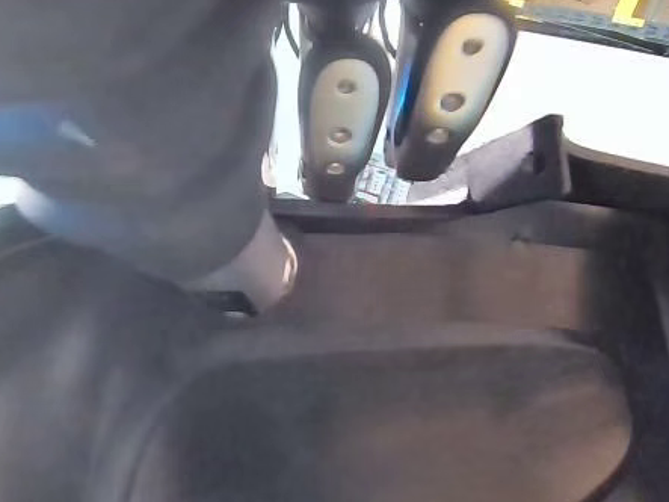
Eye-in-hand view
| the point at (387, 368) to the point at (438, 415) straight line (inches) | 0.6 |
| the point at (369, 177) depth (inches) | 3.4 |
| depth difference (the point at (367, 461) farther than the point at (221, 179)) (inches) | 1.5 |
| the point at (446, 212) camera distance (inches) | 3.9 |
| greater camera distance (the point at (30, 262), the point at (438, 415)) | point at (438, 415) |
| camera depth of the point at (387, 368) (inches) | 3.6 |
